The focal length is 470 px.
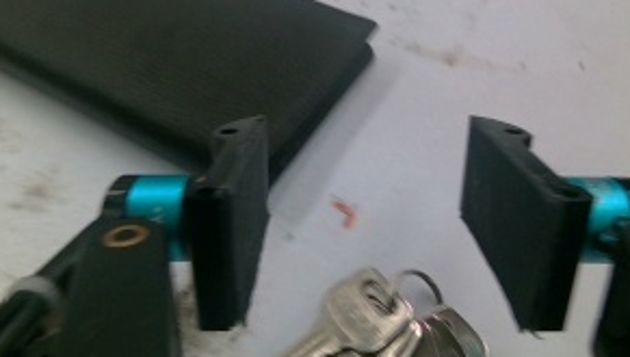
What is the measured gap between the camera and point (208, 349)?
0.436 feet

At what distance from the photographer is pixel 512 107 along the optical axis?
18.9 centimetres

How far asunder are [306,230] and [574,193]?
3.65 inches

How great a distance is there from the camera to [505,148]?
9.0cm

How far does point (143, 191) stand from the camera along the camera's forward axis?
0.267 feet

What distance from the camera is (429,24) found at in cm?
21.9

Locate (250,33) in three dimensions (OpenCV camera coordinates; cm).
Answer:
(-2.6, -5.9, 18.7)

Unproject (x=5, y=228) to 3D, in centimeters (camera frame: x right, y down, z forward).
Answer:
(-10.0, 1.6, 15.3)

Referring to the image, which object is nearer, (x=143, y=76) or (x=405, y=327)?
(x=405, y=327)

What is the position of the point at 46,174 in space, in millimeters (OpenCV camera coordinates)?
(-94, -2, 165)

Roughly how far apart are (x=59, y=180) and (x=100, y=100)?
0.03m

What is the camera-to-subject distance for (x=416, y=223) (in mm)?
157

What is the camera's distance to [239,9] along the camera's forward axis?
195 millimetres

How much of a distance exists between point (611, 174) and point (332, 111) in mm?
107

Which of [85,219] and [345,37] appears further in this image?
[345,37]

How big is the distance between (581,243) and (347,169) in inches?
3.92

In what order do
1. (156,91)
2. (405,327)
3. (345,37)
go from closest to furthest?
(405,327) < (156,91) < (345,37)

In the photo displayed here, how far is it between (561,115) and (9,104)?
0.22 metres

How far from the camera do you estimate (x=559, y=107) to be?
0.19 meters

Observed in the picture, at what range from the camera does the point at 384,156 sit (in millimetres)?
173

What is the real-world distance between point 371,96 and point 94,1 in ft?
0.41

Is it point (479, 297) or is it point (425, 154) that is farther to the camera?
point (425, 154)

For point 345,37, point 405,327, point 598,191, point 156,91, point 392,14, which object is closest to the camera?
point 598,191
